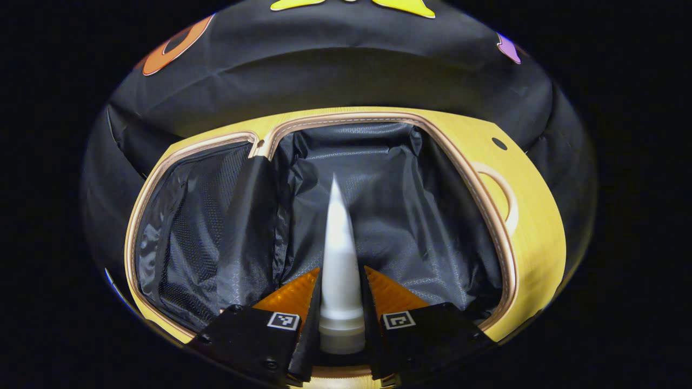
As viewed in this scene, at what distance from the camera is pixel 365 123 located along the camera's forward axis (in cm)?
22.0

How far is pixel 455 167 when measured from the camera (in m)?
0.164

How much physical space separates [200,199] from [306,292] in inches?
7.20

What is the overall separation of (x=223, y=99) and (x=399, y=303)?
48.8 centimetres

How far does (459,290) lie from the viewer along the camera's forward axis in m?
0.134

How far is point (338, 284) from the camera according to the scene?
4.28 inches

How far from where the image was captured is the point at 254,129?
0.316m

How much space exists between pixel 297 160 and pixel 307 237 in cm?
13.0

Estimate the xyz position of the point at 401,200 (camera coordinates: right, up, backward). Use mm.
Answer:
(72, -5, -210)

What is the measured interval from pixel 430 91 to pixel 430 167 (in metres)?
0.272

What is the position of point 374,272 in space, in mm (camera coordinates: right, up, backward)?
(25, -73, -132)

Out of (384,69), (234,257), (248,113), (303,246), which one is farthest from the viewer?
(248,113)

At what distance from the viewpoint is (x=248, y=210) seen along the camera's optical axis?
132mm

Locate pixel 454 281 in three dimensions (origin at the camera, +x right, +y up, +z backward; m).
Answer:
(0.124, -0.109, -0.143)

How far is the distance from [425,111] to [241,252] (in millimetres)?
468

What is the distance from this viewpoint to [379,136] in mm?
236

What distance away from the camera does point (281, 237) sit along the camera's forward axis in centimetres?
16.3

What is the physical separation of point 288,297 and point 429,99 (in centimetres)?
48.6

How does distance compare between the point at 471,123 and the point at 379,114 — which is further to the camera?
the point at 471,123

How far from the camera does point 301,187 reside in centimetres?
21.5

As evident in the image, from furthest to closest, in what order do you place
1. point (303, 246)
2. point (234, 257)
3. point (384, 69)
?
point (384, 69), point (303, 246), point (234, 257)

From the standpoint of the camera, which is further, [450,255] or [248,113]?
[248,113]

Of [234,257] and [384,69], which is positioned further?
[384,69]
